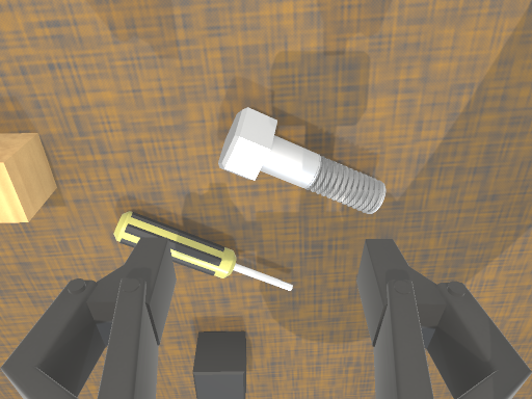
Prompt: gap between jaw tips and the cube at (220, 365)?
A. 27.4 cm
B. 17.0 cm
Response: B.

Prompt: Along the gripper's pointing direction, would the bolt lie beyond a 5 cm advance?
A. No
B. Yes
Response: B.

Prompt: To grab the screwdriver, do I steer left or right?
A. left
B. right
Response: A.

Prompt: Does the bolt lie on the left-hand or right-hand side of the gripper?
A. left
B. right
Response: B.

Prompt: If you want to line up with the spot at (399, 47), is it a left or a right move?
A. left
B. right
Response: B.

